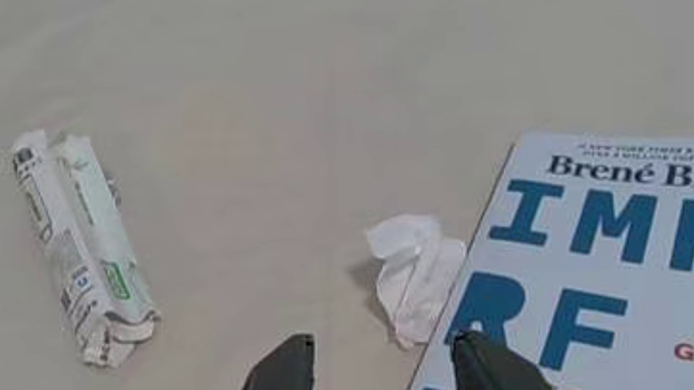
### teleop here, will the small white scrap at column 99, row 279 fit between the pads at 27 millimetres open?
nope

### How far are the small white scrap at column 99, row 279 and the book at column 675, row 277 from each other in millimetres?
235 millimetres

